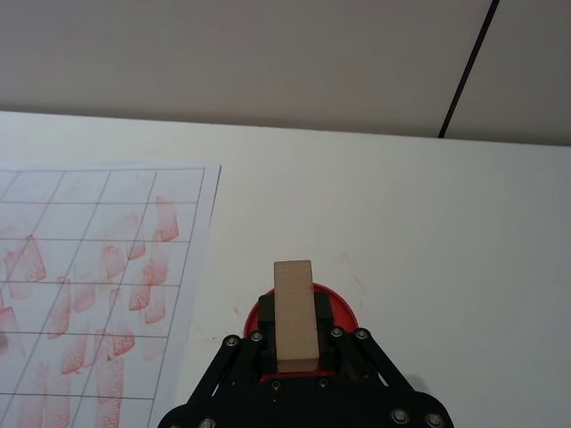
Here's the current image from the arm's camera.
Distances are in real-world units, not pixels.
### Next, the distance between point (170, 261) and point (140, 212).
about 1.9 inches

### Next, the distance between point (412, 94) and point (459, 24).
about 2.2 inches

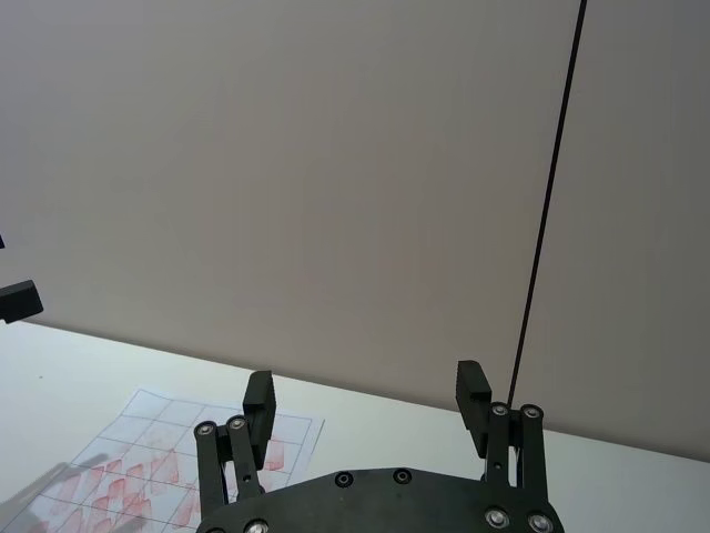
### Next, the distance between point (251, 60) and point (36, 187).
about 12.8 inches

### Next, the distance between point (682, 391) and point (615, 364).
about 2.3 inches

